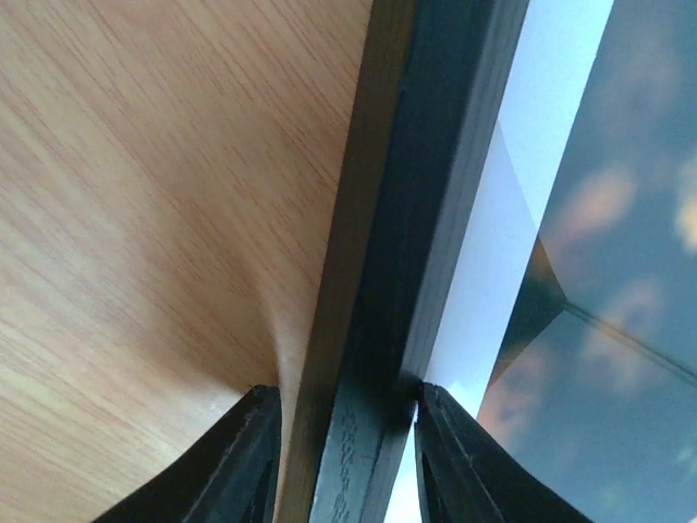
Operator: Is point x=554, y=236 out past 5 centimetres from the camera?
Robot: Yes
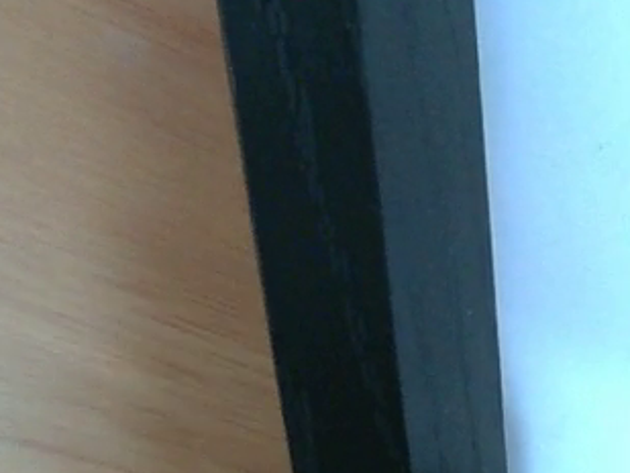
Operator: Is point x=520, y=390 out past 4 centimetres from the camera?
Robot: Yes
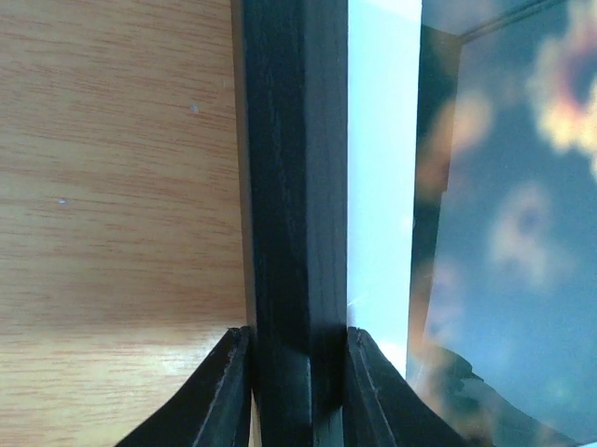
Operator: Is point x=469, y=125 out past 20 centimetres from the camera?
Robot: No
